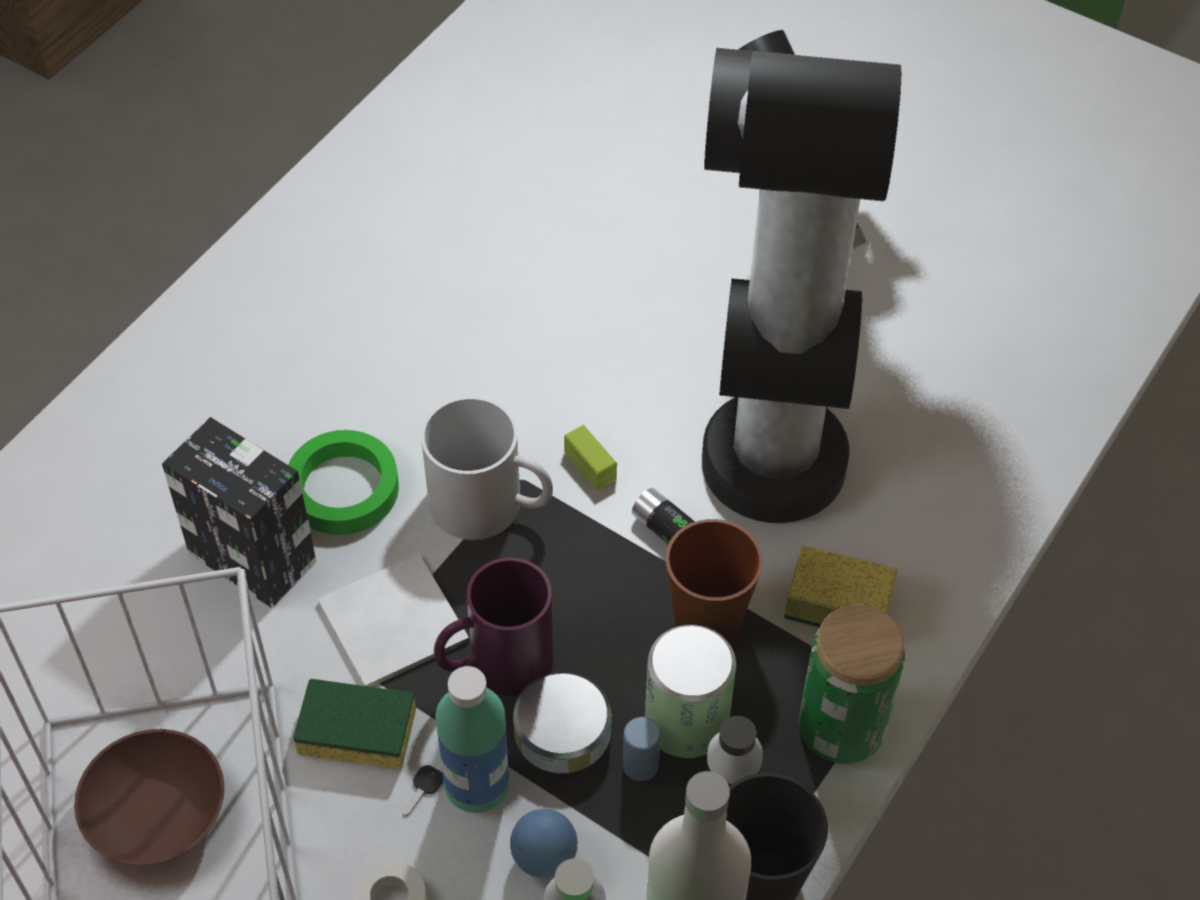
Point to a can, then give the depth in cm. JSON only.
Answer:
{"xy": [689, 688], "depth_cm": 162.6}

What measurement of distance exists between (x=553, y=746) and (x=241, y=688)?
0.289 meters

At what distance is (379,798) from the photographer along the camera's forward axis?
1687mm

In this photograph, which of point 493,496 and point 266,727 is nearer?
point 266,727

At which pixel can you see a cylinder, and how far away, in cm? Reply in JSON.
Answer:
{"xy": [641, 749], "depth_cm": 164.9}

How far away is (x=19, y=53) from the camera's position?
3236 mm

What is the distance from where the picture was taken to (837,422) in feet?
6.179

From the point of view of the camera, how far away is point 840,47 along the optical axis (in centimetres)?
224.2

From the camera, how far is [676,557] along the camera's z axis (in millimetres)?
1736

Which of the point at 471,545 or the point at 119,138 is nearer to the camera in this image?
the point at 471,545

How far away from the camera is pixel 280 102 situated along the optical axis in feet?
10.562

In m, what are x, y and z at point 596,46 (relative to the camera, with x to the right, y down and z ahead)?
(-0.004, -0.462, 2.240)

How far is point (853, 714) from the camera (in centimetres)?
163.0

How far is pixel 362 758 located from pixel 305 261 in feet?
1.937

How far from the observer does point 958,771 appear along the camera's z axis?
2.514 m

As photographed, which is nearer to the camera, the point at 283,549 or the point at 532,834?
the point at 532,834

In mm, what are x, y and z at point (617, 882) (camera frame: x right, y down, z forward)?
(15, 363, 1643)

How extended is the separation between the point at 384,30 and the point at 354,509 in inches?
66.16

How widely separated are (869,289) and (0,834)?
1.029m
